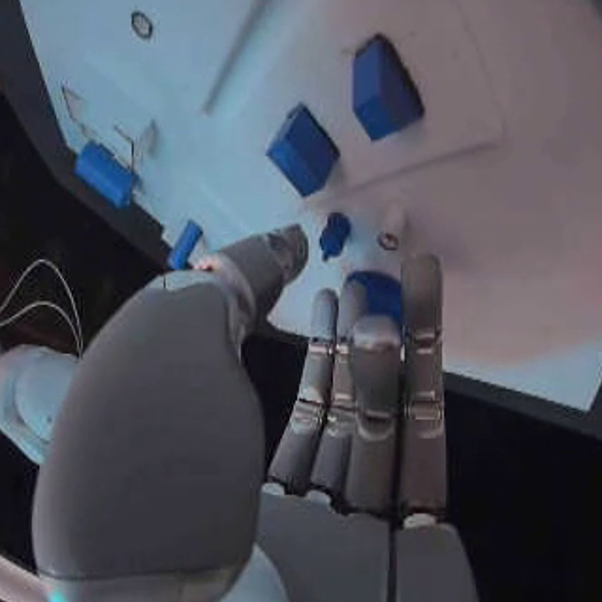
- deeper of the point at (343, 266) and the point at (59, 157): point at (59, 157)
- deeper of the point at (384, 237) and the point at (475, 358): point at (475, 358)
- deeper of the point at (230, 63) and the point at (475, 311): point at (475, 311)
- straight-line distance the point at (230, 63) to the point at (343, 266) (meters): 0.12
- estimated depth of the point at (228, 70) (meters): 0.09
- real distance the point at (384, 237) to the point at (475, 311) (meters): 0.07
